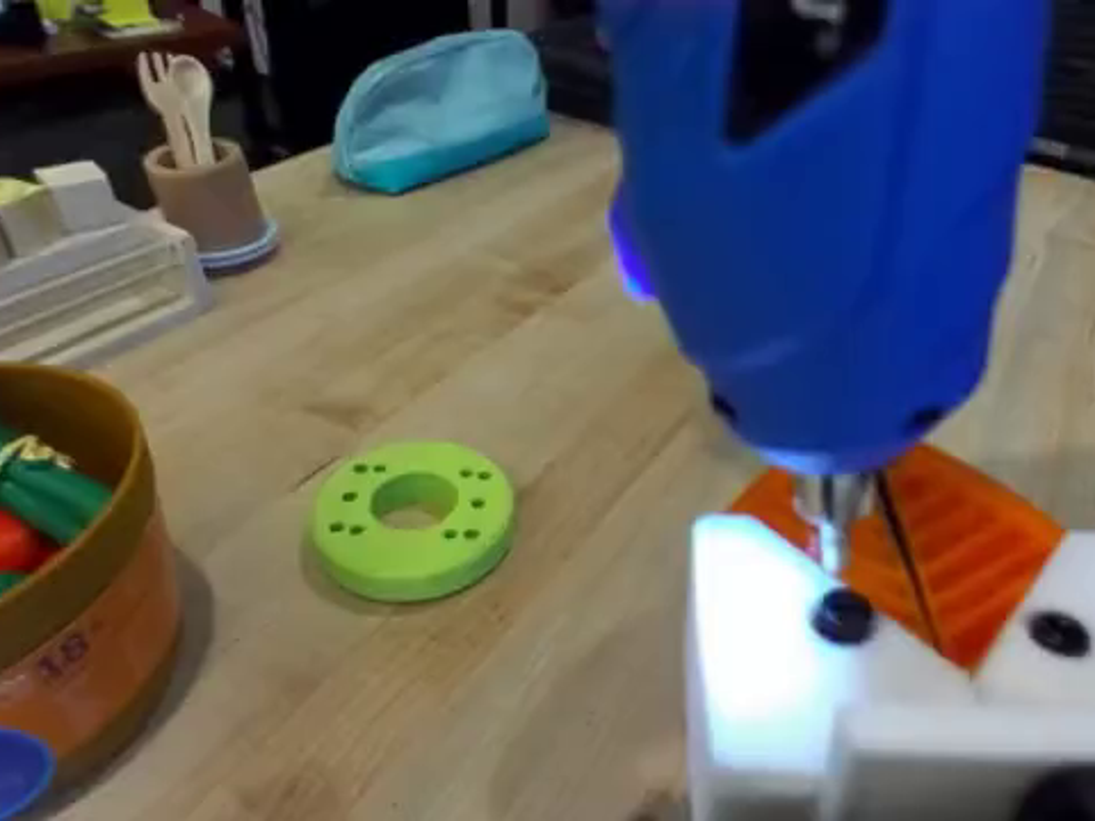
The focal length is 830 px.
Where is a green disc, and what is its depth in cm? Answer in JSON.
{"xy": [393, 562], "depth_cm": 34.5}
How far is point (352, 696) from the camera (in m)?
0.315
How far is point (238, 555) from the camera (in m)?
0.365
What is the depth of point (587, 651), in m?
0.340
